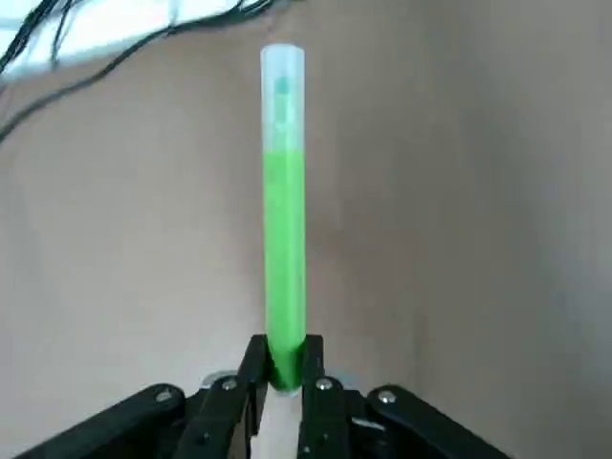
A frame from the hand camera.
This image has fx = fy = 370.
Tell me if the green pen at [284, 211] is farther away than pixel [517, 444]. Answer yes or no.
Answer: No
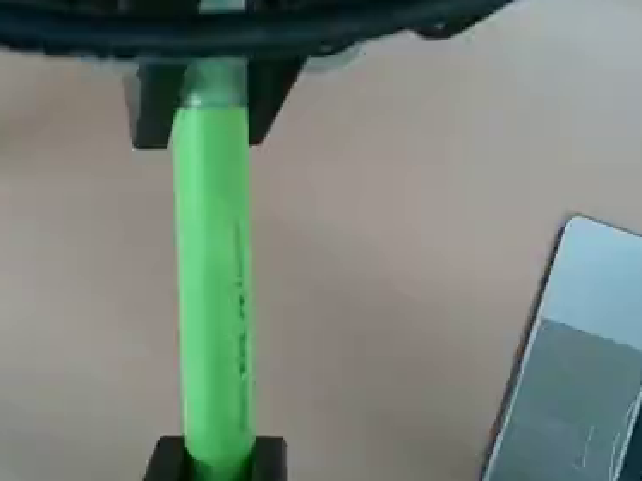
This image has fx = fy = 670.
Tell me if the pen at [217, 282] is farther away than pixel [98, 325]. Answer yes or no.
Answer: No
